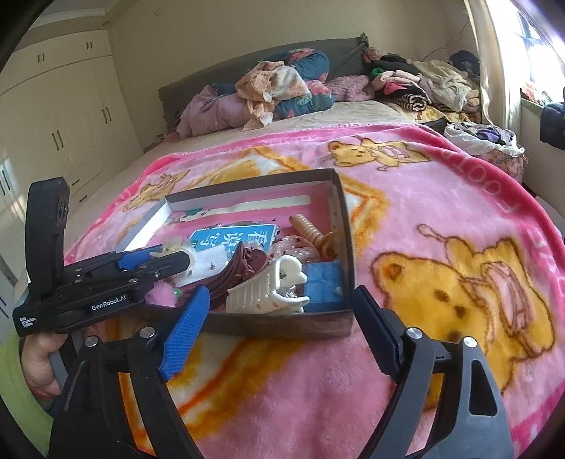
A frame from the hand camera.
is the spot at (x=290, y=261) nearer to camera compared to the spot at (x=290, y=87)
Yes.
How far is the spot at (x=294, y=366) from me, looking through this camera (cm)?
13.6 centimeters.
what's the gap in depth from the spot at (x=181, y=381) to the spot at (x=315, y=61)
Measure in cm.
86.6 centimeters.
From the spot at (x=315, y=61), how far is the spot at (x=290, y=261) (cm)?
138.6 centimeters.
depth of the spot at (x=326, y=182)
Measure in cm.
30.3 centimeters.
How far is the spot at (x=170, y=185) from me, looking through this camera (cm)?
51.8 centimeters.
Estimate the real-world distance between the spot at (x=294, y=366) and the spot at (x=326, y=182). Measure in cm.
24.5 centimeters.
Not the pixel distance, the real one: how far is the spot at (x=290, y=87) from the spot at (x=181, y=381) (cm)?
121.5 centimeters.
